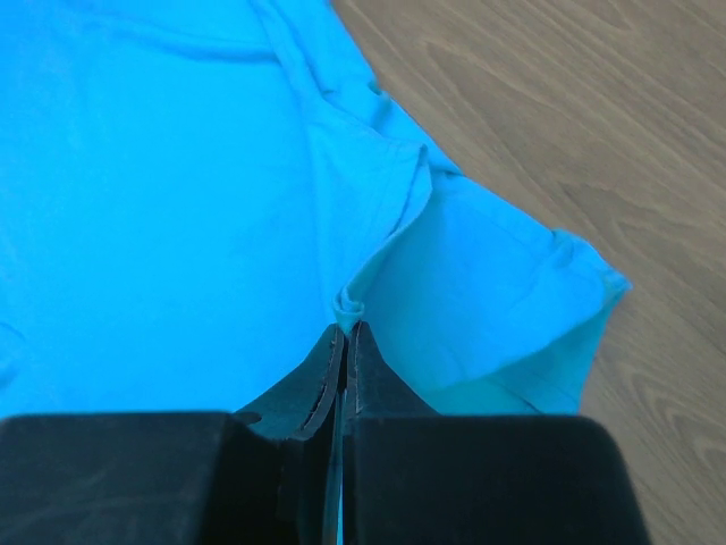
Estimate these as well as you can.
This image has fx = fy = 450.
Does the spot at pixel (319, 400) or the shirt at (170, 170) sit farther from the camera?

shirt at (170, 170)

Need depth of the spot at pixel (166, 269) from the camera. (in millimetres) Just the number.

304

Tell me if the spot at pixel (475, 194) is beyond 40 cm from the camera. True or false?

False.

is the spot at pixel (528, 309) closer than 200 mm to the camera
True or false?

False.

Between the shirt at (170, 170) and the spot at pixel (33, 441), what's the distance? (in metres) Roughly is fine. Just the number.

0.32

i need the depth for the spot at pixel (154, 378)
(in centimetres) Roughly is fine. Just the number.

29

